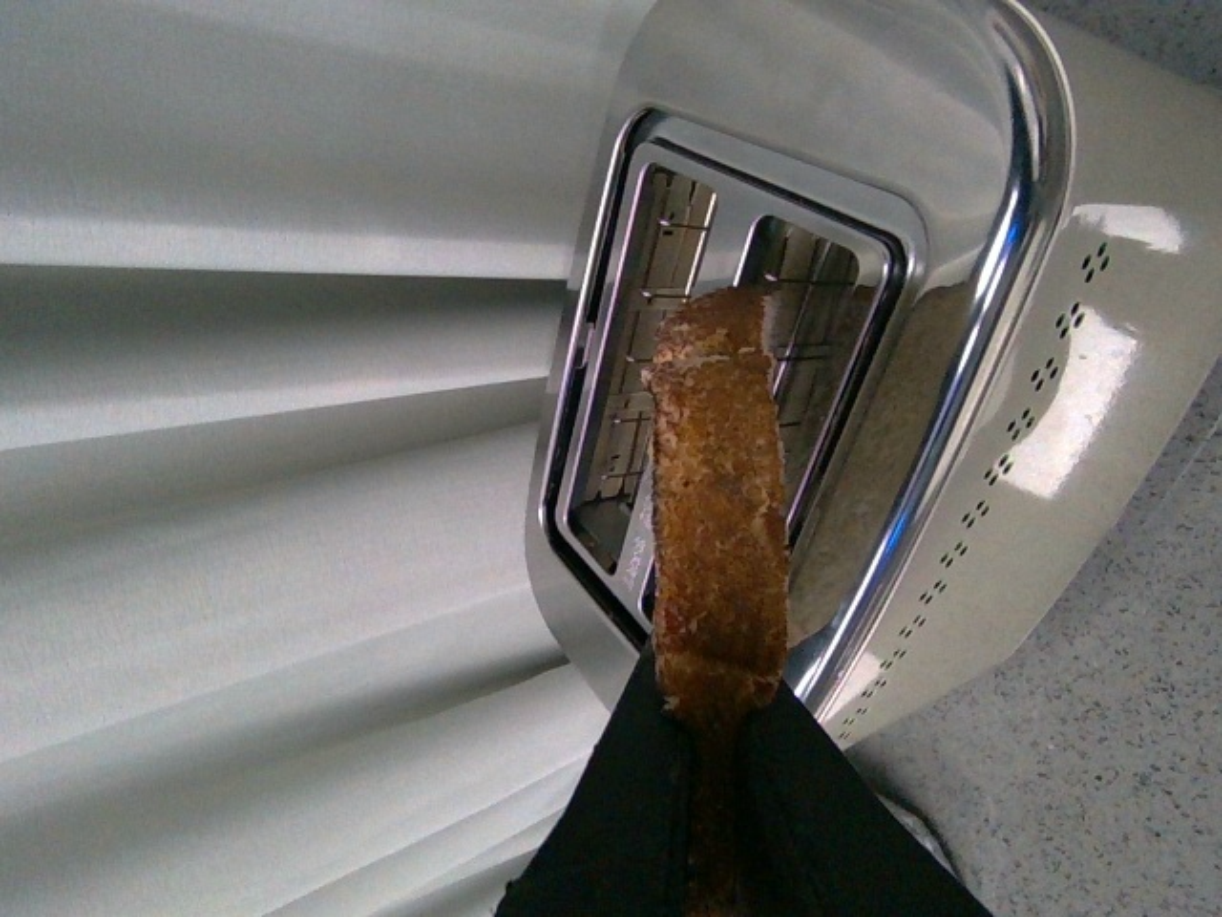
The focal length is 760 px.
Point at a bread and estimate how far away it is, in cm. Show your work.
Pixel: (718, 491)
Edge pixels: (654, 603), (784, 600)
Apparent size = sqrt((784 - 654)^2 + (603 - 600)^2) = 130 px
Actual size ≈ 1.4 cm
Depth = focal length * actual size / apparent size = 760 * 1.4 / 130 = 8.2 cm
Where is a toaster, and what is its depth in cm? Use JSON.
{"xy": [969, 199], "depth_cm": 15.4}
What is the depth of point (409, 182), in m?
0.30
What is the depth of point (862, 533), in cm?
18.6
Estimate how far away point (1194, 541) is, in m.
0.28
